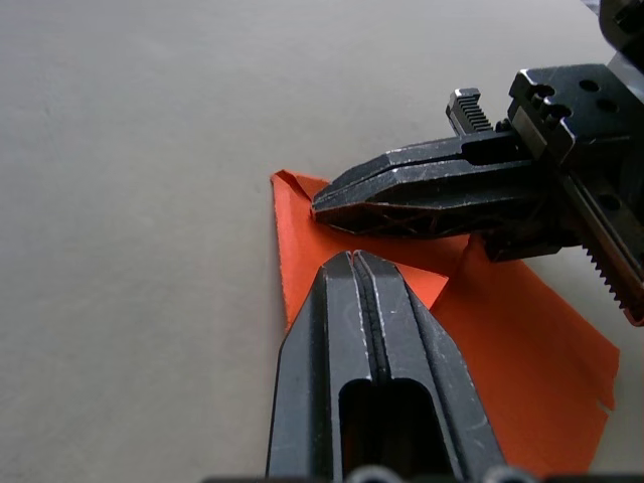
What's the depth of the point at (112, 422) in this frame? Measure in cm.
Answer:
8.6 cm.
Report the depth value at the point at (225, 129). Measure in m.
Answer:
0.149 m.
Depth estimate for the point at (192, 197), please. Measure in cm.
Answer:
12.6 cm.
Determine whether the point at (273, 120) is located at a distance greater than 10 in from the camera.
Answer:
No.
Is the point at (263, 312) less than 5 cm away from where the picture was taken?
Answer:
No.
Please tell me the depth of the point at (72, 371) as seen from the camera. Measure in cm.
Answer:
8.9 cm.
